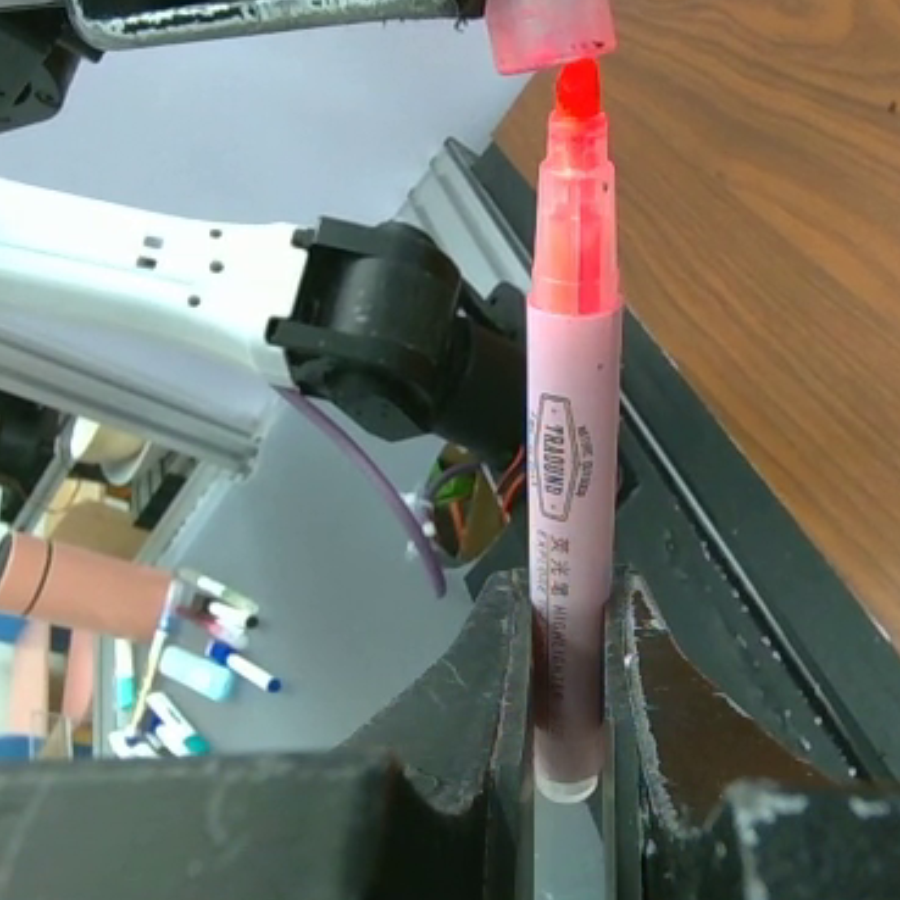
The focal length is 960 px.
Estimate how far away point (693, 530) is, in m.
0.43
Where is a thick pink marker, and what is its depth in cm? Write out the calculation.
Pixel: (574, 298)
Endpoints: (530, 430), (615, 430)
Size in the image = 615 - 530 = 85 px
Physical size ≈ 1.0 cm
Distance from the camera = focal length · physical size / size in the image = 960 · 1.0 / 85 = 11.3 cm
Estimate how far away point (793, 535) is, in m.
0.39
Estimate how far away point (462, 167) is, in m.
0.70
